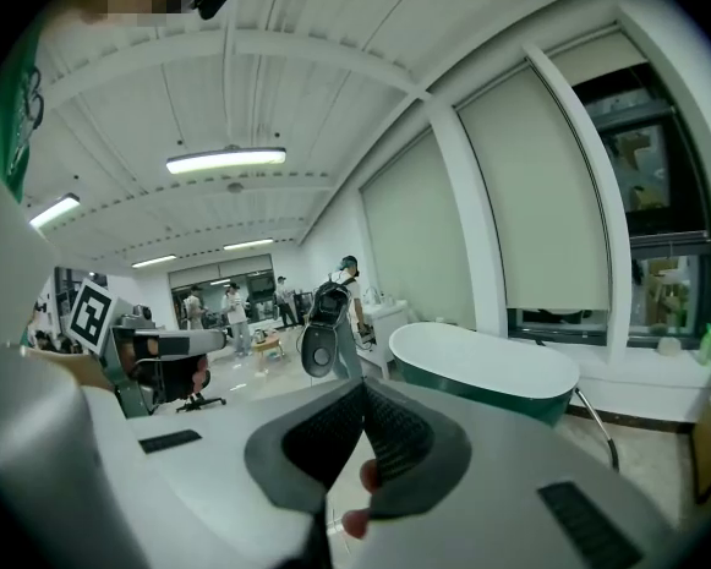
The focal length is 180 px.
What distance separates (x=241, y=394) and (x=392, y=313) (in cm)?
215.9

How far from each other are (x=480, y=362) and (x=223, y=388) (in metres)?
3.13

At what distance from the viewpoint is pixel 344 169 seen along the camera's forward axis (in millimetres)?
2339

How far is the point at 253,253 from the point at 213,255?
117.3cm

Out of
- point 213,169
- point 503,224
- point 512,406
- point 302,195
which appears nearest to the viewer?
point 512,406

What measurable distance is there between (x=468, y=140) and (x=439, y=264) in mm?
1169

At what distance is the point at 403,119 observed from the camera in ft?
4.83

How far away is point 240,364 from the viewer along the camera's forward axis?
9.972ft

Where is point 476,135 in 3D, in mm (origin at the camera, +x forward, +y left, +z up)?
(1093, -965, 1234)

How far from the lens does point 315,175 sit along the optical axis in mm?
2576

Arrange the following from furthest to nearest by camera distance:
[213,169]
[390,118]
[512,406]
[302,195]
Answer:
1. [302,195]
2. [213,169]
3. [390,118]
4. [512,406]

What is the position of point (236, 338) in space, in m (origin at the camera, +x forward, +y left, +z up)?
(3.510, 2.535, -1.126)

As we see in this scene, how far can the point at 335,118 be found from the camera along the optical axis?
1.53 metres

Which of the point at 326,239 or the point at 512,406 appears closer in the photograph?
the point at 512,406

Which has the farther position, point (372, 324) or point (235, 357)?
point (235, 357)

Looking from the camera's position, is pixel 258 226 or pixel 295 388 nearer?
pixel 295 388

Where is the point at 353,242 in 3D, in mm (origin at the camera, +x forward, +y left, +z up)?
(2859, 41, 652)

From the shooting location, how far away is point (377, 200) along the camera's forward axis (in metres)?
2.38

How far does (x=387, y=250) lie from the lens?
2.40 metres

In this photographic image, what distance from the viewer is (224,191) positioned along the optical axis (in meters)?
2.02

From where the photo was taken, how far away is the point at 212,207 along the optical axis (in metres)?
2.61

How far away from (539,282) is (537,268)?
3.82 inches

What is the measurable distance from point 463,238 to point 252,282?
4.88m
